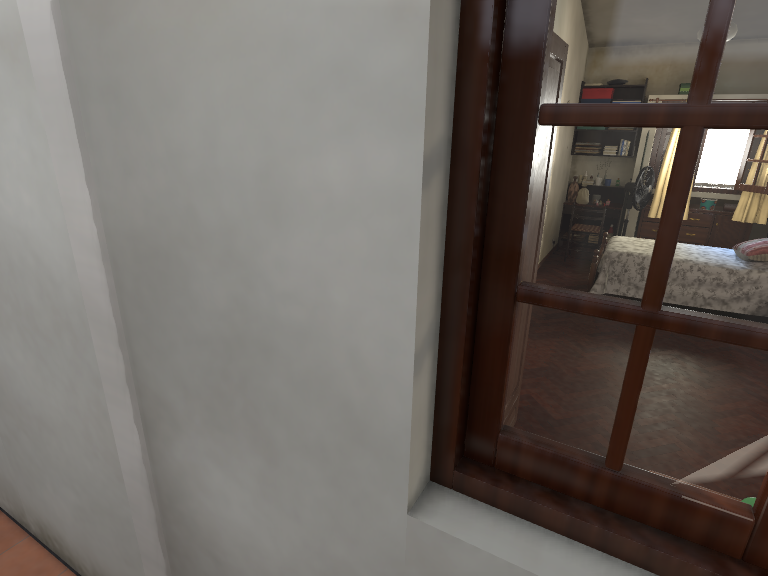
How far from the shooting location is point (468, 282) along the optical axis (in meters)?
0.69

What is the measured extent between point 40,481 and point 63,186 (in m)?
1.28

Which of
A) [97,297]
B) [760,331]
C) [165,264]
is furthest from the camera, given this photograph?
[97,297]

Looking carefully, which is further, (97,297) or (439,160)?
(97,297)

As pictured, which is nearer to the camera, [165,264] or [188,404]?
[165,264]

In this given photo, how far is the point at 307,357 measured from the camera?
78.2 centimetres

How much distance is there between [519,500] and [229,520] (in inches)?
27.49

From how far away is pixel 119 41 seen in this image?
787 millimetres

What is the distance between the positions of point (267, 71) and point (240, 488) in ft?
2.79

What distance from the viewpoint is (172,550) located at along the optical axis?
1.28 meters

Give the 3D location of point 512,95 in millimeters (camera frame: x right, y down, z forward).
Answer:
(174, -261, 617)

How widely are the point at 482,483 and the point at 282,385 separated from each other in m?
0.39

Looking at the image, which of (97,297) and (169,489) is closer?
(97,297)

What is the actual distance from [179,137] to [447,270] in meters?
0.51

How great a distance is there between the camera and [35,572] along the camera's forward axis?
1774 millimetres

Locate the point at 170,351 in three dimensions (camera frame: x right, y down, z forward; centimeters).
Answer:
(-46.4, 13.8, 99.1)

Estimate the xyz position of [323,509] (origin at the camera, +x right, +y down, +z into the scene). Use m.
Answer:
(-0.117, 0.429, 0.882)

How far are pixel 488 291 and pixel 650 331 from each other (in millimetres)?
227

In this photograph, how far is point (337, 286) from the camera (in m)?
0.70

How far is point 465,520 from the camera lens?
76.2 cm

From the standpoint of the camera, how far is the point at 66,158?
0.97 meters

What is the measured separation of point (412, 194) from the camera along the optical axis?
0.59 metres

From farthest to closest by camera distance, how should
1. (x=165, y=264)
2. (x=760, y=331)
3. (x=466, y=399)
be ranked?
(x=165, y=264), (x=466, y=399), (x=760, y=331)
